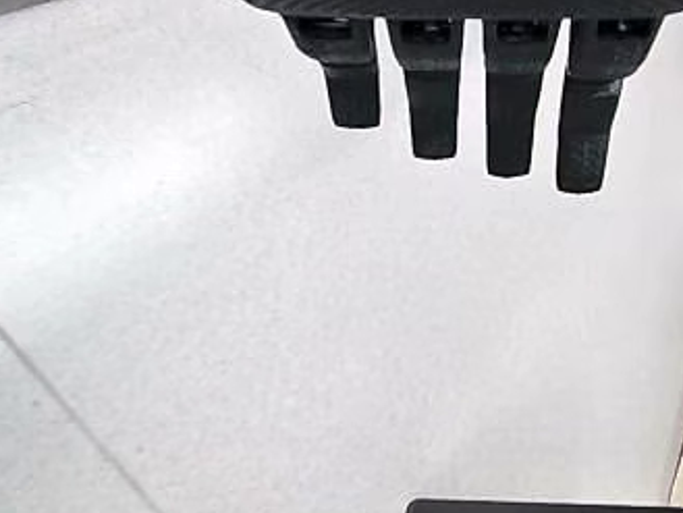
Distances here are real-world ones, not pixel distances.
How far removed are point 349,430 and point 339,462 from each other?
1.20 inches

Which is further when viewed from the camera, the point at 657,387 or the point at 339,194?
the point at 657,387

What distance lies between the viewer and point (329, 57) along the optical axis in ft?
0.399

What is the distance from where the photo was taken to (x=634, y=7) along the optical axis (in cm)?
6.7

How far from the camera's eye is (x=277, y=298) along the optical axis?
62.7 cm

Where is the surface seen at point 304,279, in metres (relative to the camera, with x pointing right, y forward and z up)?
(-0.035, 0.648, -0.021)

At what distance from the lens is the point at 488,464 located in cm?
73.3

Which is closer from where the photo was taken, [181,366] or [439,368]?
[181,366]

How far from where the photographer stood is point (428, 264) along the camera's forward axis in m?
0.755

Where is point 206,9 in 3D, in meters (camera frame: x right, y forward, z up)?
(-0.133, 0.655, 0.250)

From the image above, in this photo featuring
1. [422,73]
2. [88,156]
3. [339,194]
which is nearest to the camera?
[422,73]

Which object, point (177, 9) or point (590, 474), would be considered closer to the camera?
point (177, 9)

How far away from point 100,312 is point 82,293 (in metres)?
0.020

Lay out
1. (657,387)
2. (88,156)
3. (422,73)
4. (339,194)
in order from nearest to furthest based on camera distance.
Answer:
(422,73) → (88,156) → (339,194) → (657,387)

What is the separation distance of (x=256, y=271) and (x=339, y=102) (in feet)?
1.577

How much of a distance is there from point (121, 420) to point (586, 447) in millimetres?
609

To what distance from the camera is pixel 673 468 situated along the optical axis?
3.117 feet

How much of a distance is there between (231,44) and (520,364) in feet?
1.693

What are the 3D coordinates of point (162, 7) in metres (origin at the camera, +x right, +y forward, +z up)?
(-0.166, 0.627, 0.239)

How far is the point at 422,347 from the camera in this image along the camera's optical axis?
720mm

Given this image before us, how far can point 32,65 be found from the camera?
1.786 feet

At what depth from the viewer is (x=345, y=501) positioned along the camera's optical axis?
24.25 inches
